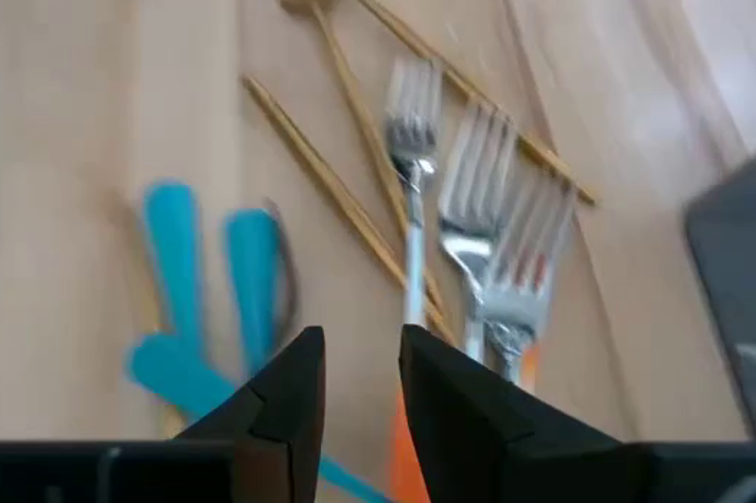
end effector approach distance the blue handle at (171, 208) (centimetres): 8
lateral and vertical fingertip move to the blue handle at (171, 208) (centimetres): left by 7; up by 1
